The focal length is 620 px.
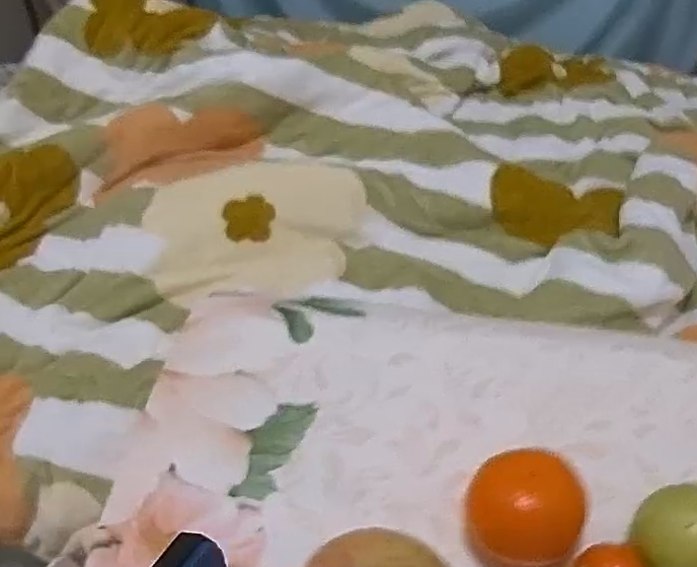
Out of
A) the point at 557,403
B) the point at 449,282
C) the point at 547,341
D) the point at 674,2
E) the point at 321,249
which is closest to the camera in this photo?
the point at 557,403

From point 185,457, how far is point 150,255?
1.480ft

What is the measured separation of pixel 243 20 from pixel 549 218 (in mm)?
912

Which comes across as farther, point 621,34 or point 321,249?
point 621,34

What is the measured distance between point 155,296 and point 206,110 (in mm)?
308

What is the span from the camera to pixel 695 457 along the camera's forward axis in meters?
0.31

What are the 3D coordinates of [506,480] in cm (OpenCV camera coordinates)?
(6.9, 8.8, 26.2)

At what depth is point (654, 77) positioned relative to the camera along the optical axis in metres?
1.12

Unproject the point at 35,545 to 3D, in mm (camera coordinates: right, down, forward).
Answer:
(-337, 248, 546)

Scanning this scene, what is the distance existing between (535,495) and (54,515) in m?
0.49

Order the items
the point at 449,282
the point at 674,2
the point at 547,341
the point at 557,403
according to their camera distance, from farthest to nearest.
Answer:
the point at 674,2 > the point at 449,282 > the point at 547,341 > the point at 557,403

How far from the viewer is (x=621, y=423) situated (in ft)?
1.08

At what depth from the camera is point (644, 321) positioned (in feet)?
1.94

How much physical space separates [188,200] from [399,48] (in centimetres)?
57.1

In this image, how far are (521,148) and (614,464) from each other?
689 mm

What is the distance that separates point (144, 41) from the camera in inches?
37.86

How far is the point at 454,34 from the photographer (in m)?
1.15

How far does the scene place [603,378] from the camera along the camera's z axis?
355 millimetres

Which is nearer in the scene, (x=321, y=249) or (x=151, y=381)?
(x=151, y=381)

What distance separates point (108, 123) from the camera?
0.87 meters

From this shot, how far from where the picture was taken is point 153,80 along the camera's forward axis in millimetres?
942

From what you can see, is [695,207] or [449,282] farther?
[695,207]

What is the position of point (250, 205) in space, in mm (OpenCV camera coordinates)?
(-122, -97, 760)
